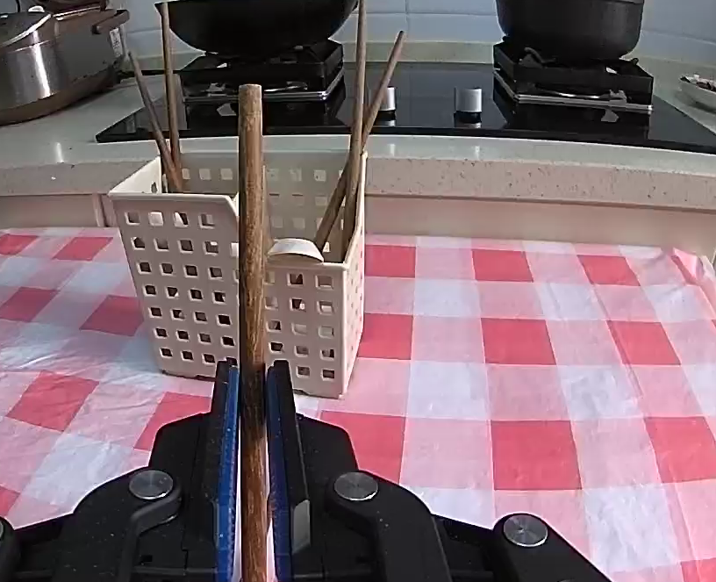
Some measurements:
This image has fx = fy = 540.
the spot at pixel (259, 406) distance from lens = 0.12 m.
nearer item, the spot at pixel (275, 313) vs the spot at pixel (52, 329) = The spot at pixel (275, 313).
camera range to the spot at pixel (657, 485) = 0.29 m.
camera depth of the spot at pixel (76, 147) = 0.59 m.
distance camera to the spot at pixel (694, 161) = 0.50 m.
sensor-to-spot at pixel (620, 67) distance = 0.64 m.
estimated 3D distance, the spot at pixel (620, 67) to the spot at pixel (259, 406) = 0.73 m.
